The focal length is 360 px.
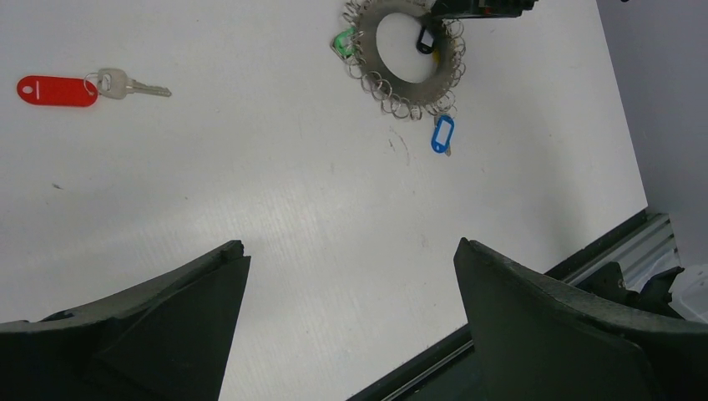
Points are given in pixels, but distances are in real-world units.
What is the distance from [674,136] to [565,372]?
2.594 ft

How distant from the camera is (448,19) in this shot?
464 millimetres

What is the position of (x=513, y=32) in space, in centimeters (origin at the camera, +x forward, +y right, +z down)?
(52.4, 22.6, -24.9)

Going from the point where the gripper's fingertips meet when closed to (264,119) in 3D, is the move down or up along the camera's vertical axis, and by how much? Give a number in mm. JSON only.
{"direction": "up", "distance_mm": 99}

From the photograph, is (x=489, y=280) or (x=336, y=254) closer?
(x=489, y=280)

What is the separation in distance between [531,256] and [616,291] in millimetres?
191

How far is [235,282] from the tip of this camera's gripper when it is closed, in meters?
0.05

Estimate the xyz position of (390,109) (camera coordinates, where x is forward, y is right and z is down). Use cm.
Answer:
(41.5, 3.6, -10.8)

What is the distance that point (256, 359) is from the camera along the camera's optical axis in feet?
1.07

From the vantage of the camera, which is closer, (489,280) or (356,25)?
(489,280)

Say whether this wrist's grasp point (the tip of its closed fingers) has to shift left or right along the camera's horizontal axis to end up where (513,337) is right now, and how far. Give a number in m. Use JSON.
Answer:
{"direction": "right", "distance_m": 0.042}

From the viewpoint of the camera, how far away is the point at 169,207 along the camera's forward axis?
0.30m

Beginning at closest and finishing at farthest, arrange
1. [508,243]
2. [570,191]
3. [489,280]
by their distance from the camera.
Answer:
[489,280]
[508,243]
[570,191]

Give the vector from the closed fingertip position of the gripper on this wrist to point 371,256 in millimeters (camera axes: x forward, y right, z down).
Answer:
(239, 15, 38)

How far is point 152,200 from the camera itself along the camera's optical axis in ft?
0.98

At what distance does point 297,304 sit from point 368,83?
248 millimetres

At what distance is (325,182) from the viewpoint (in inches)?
14.63

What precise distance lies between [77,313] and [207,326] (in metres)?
0.04

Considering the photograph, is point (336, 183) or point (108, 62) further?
point (336, 183)

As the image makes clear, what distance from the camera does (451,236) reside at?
17.37 inches

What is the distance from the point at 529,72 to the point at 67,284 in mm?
598

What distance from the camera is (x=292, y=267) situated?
34.9cm

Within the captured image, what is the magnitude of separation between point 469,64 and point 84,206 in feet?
1.48

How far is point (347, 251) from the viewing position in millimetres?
377

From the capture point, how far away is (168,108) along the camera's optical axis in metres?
0.31

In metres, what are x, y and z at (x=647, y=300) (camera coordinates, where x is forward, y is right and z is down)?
(0.455, 0.367, 0.122)

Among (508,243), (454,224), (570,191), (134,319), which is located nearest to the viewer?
(134,319)
